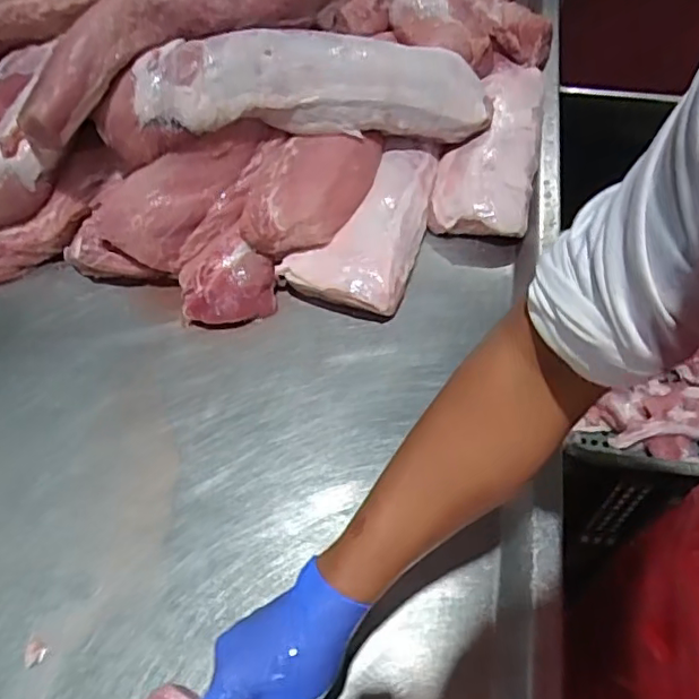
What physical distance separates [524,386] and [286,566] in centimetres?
29.8

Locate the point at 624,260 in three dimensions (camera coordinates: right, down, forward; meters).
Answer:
(0.140, -0.045, 0.324)

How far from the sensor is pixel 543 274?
37.2cm

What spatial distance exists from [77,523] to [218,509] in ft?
0.44

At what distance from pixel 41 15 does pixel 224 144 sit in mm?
302

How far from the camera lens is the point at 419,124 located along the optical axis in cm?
77.8

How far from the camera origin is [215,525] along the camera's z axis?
1.978 feet

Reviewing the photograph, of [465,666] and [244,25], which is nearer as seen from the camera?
[465,666]

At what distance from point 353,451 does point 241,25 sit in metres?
0.48

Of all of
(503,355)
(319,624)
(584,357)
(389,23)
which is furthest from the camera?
(389,23)

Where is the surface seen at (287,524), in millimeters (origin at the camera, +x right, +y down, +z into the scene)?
(-58, 164, 601)

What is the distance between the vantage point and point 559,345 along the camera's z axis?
1.217 feet

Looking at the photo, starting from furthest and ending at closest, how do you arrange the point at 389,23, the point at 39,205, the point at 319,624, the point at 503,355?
the point at 389,23 → the point at 39,205 → the point at 319,624 → the point at 503,355

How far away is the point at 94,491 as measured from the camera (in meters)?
0.62

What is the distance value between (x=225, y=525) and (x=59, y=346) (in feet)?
1.02

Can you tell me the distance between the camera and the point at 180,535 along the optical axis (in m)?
0.60

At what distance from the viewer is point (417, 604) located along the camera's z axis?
1.798ft

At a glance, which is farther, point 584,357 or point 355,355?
point 355,355

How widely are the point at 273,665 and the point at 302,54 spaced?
0.62 meters

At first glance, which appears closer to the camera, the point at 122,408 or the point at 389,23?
the point at 122,408

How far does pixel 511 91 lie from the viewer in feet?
2.84

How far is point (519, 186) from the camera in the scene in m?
0.78

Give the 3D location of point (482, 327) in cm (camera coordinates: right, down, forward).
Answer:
(14.7, -2.4, 70.8)
